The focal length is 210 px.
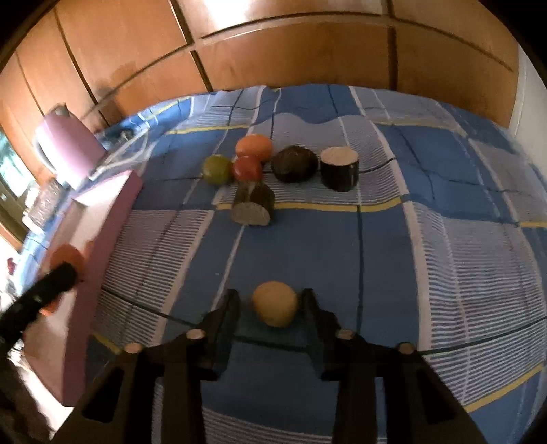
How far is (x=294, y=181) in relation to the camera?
0.18 meters

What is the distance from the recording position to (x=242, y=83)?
347 mm

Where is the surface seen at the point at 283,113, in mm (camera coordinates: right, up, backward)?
(20, 164, -241)

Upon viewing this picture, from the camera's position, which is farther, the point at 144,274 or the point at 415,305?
the point at 144,274

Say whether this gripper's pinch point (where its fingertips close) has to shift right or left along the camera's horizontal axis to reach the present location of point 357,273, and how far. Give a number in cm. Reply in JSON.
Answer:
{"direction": "right", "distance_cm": 5.6}

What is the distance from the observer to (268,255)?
0.486 ft

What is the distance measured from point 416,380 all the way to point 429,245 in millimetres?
102

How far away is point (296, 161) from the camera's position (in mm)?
175

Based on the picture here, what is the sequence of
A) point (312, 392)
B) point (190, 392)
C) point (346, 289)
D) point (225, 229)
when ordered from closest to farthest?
1. point (190, 392)
2. point (312, 392)
3. point (346, 289)
4. point (225, 229)

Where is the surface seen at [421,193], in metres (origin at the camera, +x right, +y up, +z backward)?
(0.123, 0.036, -0.134)

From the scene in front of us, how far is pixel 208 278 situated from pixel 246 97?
31.2 centimetres

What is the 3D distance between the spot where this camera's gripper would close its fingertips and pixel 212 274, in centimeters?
4.7

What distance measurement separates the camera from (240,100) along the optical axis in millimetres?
296

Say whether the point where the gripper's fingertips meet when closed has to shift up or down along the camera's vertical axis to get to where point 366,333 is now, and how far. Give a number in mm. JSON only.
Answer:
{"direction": "down", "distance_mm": 18}

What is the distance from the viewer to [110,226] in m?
0.19

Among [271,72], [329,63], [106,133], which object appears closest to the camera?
[329,63]

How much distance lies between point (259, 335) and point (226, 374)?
0.03m

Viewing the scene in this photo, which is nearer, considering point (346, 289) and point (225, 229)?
point (346, 289)

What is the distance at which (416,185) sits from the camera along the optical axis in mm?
138

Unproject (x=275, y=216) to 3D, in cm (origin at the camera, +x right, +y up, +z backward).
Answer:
(0.6, 1.8, -16.8)

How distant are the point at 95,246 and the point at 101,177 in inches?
11.39

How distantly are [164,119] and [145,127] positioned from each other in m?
0.09

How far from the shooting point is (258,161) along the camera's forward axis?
0.631ft

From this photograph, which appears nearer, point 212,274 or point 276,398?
point 276,398

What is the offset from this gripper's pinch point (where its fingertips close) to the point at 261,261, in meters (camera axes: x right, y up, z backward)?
(-0.006, 0.020, -0.017)

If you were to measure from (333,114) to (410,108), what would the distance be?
0.462ft

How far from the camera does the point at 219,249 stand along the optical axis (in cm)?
16.1
